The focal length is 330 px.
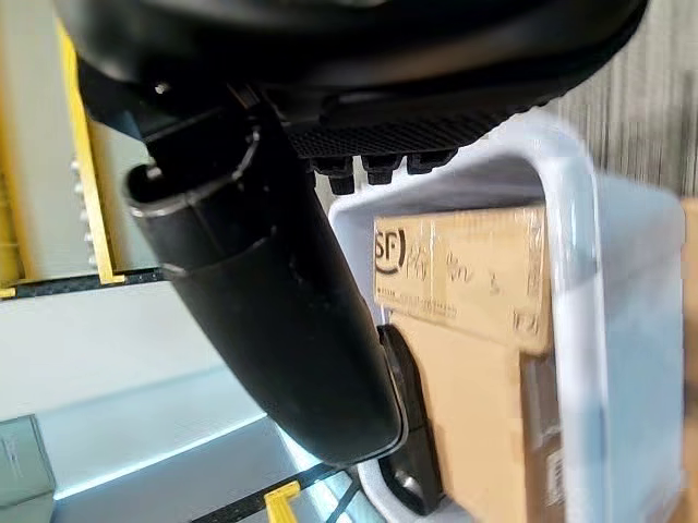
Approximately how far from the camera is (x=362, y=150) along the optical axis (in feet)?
0.281

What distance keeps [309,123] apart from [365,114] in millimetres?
12

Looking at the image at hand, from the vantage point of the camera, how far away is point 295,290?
0.061m

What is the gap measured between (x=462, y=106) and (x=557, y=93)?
0.053 feet

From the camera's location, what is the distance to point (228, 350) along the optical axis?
65 millimetres

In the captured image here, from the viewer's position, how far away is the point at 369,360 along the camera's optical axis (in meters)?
0.072

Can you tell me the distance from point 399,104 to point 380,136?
17 mm

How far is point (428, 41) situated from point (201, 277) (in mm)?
50

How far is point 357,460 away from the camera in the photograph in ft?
0.272

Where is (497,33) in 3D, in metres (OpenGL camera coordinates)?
(0.021, 0.034, -0.046)

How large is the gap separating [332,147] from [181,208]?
1.74 inches

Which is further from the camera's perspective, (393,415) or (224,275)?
(393,415)

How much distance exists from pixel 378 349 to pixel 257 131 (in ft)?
0.170

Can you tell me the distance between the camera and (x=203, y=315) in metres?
0.062

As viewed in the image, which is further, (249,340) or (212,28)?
(249,340)

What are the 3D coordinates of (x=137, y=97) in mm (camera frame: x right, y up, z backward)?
(-31, 26, -49)

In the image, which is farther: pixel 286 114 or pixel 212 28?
pixel 286 114

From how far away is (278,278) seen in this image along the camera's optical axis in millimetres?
59

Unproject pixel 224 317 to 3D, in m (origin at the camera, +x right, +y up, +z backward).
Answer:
(-0.023, -0.008, -0.060)

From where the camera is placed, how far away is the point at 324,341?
0.066m

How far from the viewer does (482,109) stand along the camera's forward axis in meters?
0.062
